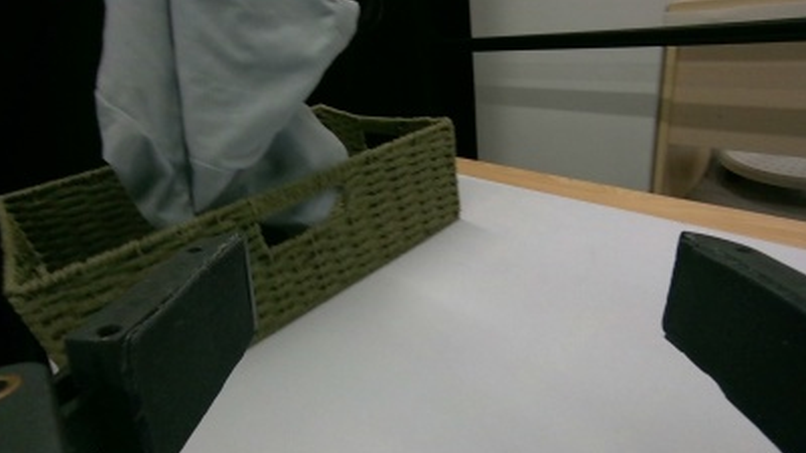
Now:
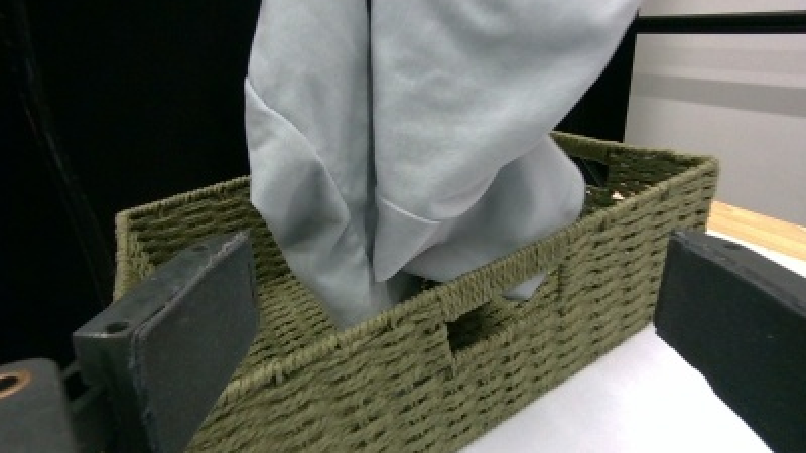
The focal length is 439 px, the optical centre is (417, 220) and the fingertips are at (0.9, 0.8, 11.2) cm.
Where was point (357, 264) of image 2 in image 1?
[184, 203]
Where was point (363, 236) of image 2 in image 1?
[186, 185]
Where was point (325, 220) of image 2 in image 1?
[157, 175]
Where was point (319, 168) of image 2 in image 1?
[147, 139]
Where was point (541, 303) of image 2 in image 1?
[331, 216]
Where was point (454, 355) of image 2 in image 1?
[269, 247]
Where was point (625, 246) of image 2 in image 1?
[391, 176]
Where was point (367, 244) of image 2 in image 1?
[189, 190]
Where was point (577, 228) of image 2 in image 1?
[346, 162]
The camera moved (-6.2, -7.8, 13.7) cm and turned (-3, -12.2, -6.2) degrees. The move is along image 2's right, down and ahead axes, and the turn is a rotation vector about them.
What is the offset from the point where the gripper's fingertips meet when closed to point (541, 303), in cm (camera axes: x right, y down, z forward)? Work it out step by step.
Match in image 1: (331, 216)
Lens distortion: small
Without the rotation = (331, 216) rotated by (3, 12.2, 6.2) degrees = (427, 189)
Disparity in x = 427 − 541 = -114 px
Pixels from centre = 427 − 417 = 10 px
Depth = (focal length × move right − pixels from centre × move ahead) / disparity = (439 × (-6.2) − 10 × 13.7) / (-114) = (-2721.8 − 137) / (-114) = -2858.8 / (-114) = 25.1 cm
Right of the camera = (x − centre x) × depth / focal length = (541 − 417) × 25.1 / 439 = 7.1 cm
Down from the camera = (y − centre y) × depth / focal length = (303 − 220) × 25.1 / 439 = 4.7 cm
From the fingertips = (right, down, depth) − fingertips = (7.1, 4.7, 25.1) − (0.9, 0.8, 11.2) = (6.2, 3.9, 13.9) cm
Is that point where the fingertips would close? no
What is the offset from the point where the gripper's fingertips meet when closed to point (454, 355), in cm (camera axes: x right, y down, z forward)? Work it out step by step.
Match in image 1: (269, 247)
Lens distortion: small
Without the rotation = (269, 247) rotated by (3, 12.2, 6.2) degrees = (367, 213)
Disparity in y = 213 − 355 = -142 px
Pixels from centre = 213 − 220 = -7 px
Depth = (focal length × move down − pixels from centre × move ahead) / disparity = (439 × (-7.8) − (-7) × 13.7) / (-142) = (-3424.2 − (-95.9)) / (-142) = -3328.3 / (-142) = 23.4 cm
Right of the camera = (x − centre x) × depth / focal length = (454 − 417) × 23.4 / 439 = 2.0 cm
Down from the camera = (y − centre y) × depth / focal length = (355 − 220) × 23.4 / 439 = 7.2 cm
From the fingertips = (right, down, depth) − fingertips = (2.0, 7.2, 23.4) − (0.9, 0.8, 11.2) = (1.1, 6.4, 12.2) cm
Is that point where the fingertips would close? no
